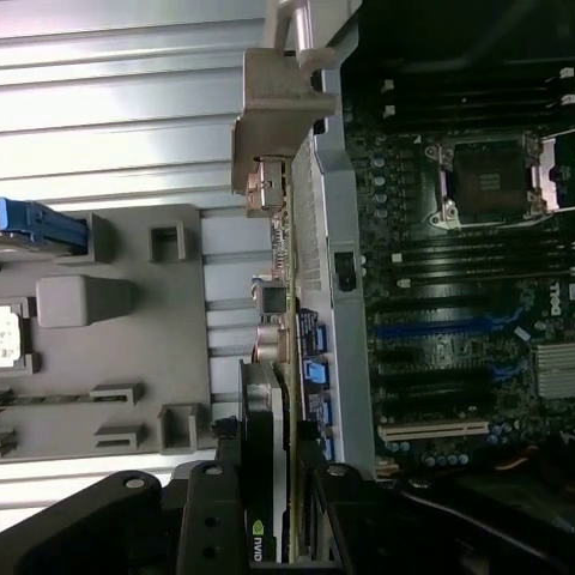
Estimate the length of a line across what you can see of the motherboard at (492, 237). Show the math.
True size ≈ 30.5 cm
Edge pixels: (482, 77), (507, 450)
Size in the image = √((507 − 482)² + (450 − 77)²) = 374 px
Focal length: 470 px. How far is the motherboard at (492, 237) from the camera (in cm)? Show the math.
Distance from the camera = focal length × true size ÷ size in the image = 470 × 30.5 ÷ 374 = 38.3 cm
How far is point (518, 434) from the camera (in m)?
0.387
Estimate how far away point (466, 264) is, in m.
0.383
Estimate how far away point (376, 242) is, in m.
0.384
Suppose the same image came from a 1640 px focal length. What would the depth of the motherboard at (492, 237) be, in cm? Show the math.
Distance from the camera = focal length × true size ÷ size in the image = 1640 × 30.5 ÷ 374 = 133.7 cm
